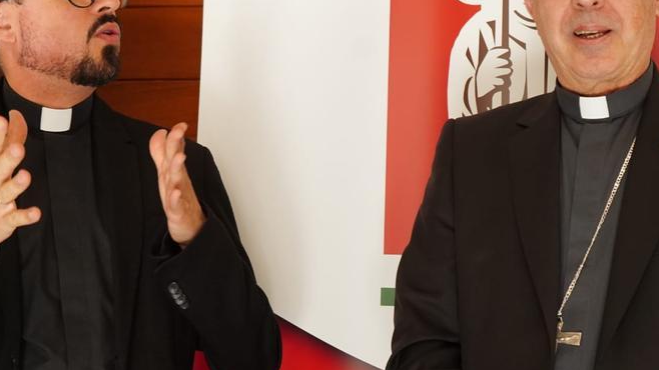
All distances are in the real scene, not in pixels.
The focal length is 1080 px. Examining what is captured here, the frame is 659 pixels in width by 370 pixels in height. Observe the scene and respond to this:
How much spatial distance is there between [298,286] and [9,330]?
2.94ft

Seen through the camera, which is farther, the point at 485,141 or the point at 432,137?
the point at 432,137

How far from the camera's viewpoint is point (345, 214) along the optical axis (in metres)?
2.95

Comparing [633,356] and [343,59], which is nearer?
[633,356]

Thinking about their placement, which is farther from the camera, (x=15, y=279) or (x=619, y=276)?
(x=15, y=279)

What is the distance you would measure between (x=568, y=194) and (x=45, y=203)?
1.16 m

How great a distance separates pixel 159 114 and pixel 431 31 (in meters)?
0.87

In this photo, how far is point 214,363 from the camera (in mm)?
2409

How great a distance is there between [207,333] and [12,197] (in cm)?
52

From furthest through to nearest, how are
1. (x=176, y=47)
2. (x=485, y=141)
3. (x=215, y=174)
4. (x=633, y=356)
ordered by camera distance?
(x=176, y=47) > (x=215, y=174) > (x=485, y=141) > (x=633, y=356)

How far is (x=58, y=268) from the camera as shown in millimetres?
2402

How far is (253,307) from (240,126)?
0.83m

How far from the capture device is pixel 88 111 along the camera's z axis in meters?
2.64

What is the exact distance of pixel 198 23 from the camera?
329 cm

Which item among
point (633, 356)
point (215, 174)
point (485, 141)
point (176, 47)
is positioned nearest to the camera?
point (633, 356)

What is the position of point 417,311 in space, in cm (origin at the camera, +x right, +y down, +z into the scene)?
(17, 25, 214)

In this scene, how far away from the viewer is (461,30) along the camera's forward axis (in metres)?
2.94

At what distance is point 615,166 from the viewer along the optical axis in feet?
6.97

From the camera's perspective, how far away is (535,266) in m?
2.03

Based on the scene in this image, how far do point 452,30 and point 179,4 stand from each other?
0.87 meters

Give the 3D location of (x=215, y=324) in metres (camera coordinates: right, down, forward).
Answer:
(-0.24, 0.29, 2.28)

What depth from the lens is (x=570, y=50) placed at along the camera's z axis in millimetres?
2197

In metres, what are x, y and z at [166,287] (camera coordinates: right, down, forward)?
(-0.33, 0.21, 2.22)
